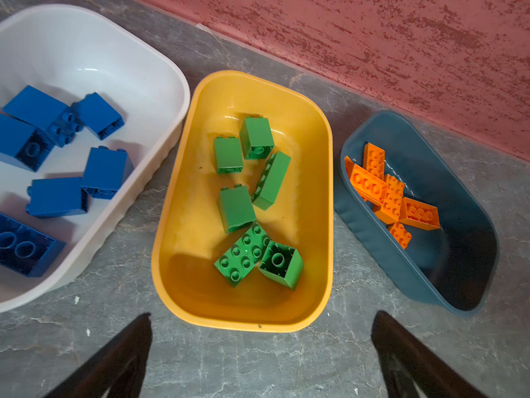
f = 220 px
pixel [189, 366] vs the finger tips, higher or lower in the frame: lower
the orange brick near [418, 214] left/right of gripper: right
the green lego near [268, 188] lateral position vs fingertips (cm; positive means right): 1.0
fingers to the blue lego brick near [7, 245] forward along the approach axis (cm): 9.5
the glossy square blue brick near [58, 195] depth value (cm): 20.9
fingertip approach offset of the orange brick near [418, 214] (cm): 22.4
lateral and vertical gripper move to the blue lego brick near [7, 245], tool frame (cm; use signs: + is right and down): (-21.7, 3.2)
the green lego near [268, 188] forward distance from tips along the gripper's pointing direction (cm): 17.4
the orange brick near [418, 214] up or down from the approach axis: down
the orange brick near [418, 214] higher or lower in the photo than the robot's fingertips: higher
